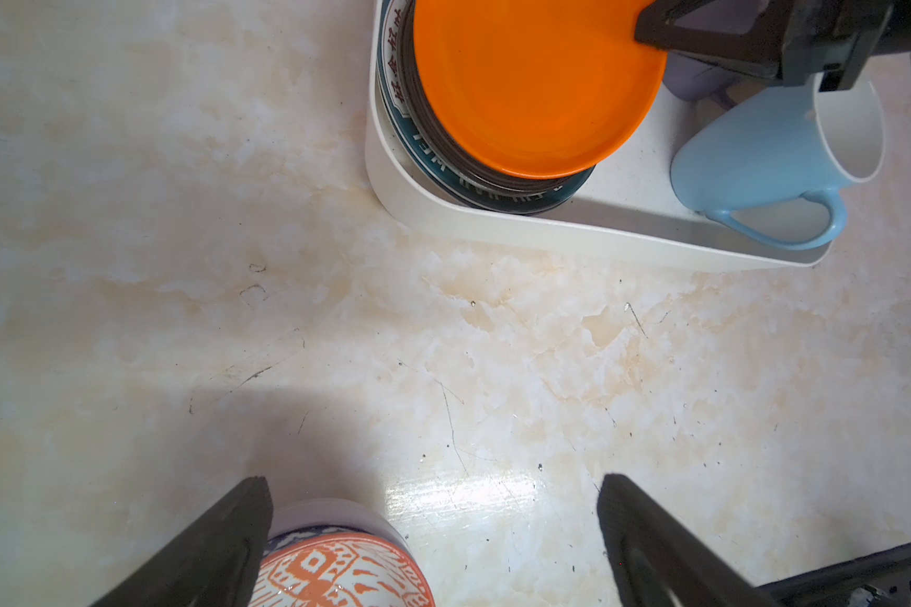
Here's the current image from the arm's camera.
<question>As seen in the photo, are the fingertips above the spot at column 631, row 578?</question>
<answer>yes</answer>
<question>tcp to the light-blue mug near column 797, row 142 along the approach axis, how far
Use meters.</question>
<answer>0.186 m</answer>
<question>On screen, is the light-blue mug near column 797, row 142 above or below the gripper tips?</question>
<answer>above</answer>
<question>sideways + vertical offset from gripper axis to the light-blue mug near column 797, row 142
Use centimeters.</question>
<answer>right by 24.6 cm, up by 7.2 cm</answer>
